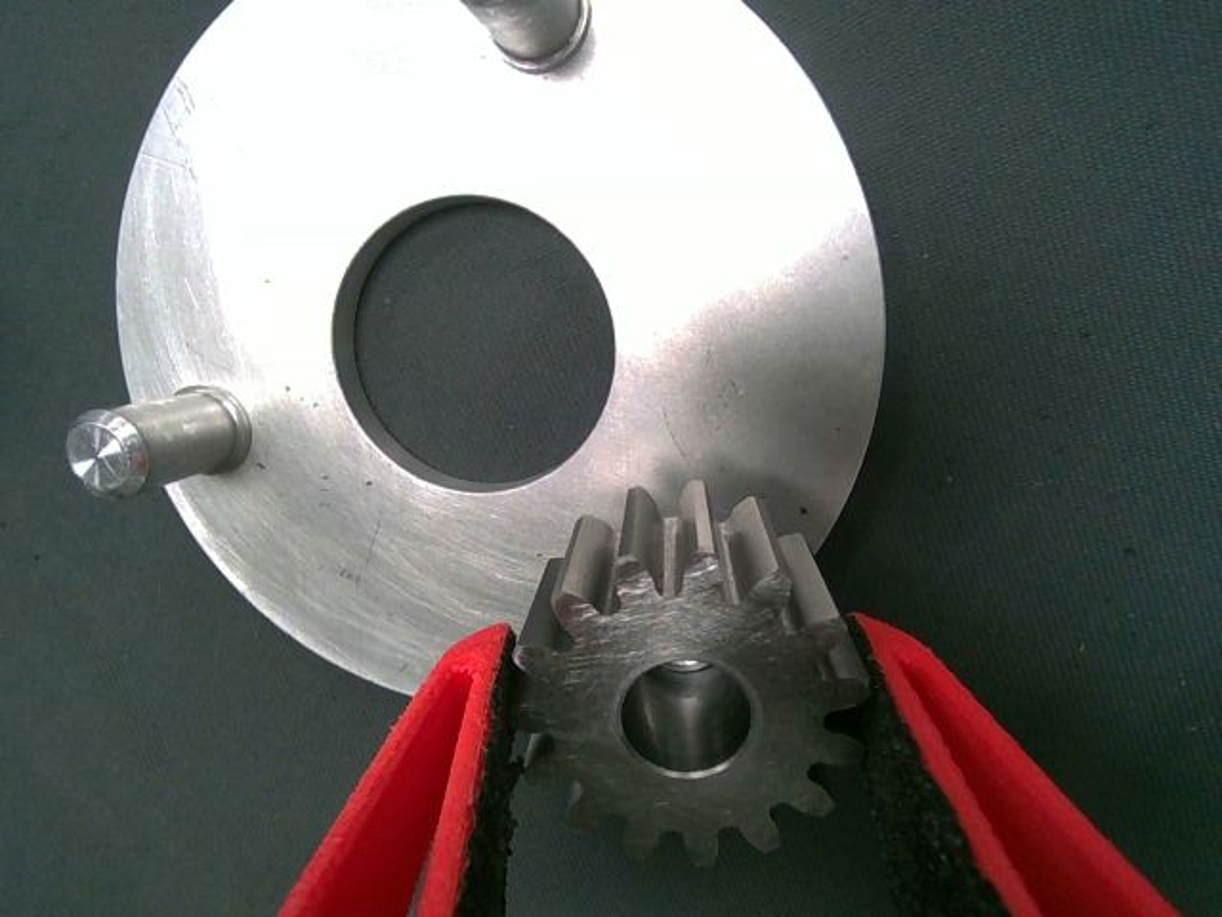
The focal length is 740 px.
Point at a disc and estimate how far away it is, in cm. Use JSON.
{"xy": [745, 287], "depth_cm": 11.8}
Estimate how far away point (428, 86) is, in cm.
11.8
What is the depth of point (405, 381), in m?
0.135
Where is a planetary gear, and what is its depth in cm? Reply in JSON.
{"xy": [692, 709], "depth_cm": 9.0}
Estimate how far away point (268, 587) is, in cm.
14.4
